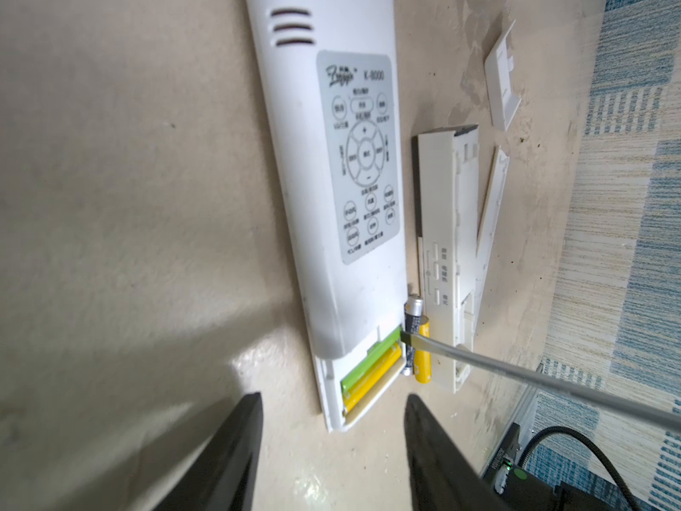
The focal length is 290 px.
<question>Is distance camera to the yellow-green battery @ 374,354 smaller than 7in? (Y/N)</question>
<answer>Y.</answer>
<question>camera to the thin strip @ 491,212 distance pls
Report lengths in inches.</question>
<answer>The camera is 9.4in from the thin strip @ 491,212.</answer>
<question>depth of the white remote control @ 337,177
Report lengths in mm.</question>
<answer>It's roughly 87mm from the lens.</answer>
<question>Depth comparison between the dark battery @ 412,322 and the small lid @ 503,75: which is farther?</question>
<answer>The small lid, by depth.</answer>
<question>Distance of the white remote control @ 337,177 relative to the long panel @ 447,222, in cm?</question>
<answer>Just about 7.9cm.</answer>
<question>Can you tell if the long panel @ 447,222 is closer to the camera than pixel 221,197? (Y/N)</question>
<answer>N.</answer>
